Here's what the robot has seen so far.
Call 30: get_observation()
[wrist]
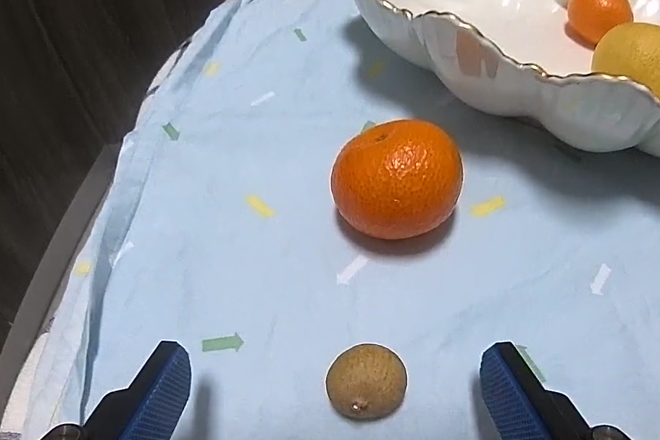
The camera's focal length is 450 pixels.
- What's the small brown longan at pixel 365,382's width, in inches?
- 0.9 inches
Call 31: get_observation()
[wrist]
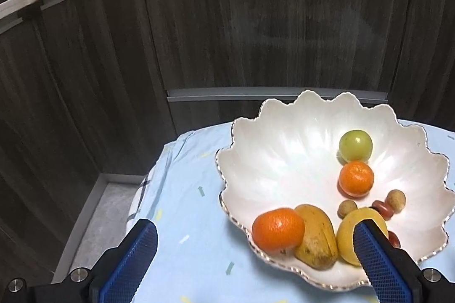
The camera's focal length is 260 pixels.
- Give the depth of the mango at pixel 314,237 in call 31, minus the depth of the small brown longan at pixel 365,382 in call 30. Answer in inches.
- 4.5 inches
